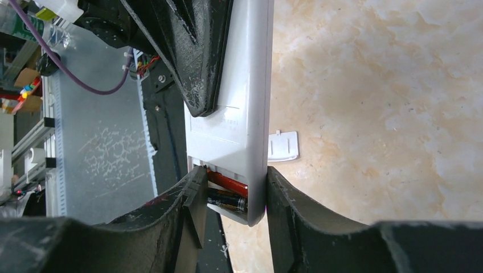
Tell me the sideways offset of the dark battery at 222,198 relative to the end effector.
Left by 0.7 centimetres.
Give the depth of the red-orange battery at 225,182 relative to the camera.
Approximately 13.4 centimetres.
